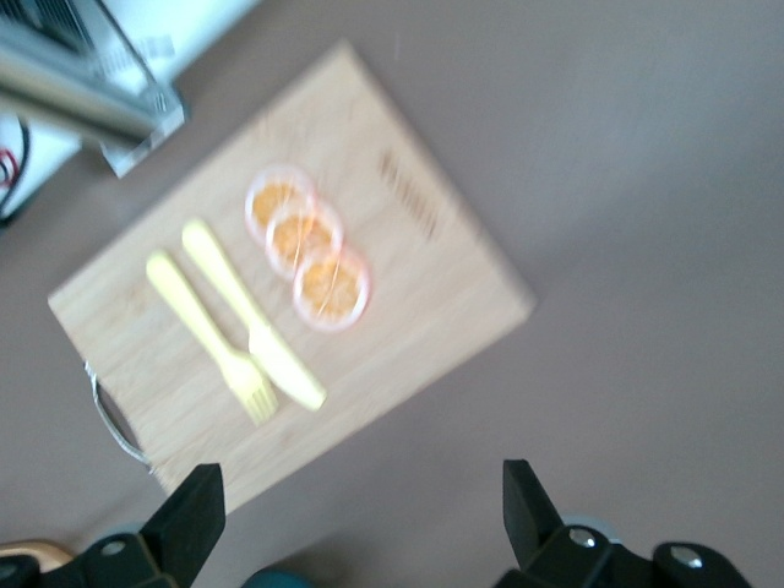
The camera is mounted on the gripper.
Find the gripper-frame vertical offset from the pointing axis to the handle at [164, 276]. up by 5.1 cm
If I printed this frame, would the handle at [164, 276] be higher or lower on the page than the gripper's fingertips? higher
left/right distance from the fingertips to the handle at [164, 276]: left by 16.9 cm
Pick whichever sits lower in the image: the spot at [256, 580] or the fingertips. the spot at [256, 580]
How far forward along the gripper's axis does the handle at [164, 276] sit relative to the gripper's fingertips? 21.7 cm
